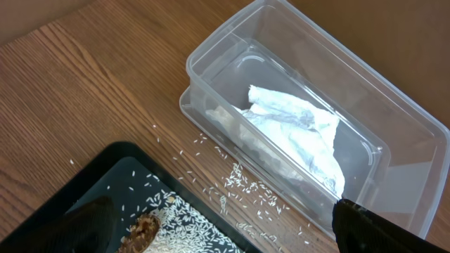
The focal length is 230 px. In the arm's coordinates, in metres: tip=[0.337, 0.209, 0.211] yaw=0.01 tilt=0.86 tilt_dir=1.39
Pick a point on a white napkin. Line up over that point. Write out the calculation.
White napkin: at (302, 133)
Where the gripper would land: (187, 214)
Offset right in the picture ~ 0.137 m
Offset up in the picture ~ 0.099 m
Picture right, in the arm's axes = (cos(yaw), sin(yaw)) = (cos(0.01), sin(0.01)) = (1.000, 0.010)
Picture up, in the arm's axes = (-sin(yaw), cos(yaw)) = (-0.010, 1.000)
Move = offset right * picture right + offset up * picture up = 0.137 * (1.000, 0.010) + 0.099 * (-0.010, 1.000) = (0.136, 0.100) m
Target = tip + move = (0.337, 0.209) + (0.136, 0.100) = (0.473, 0.309) m
Length of the move = sqrt(0.136**2 + 0.100**2) = 0.169 m
Already lined up (within 0.02 m)? 0.169 >= 0.02, so no
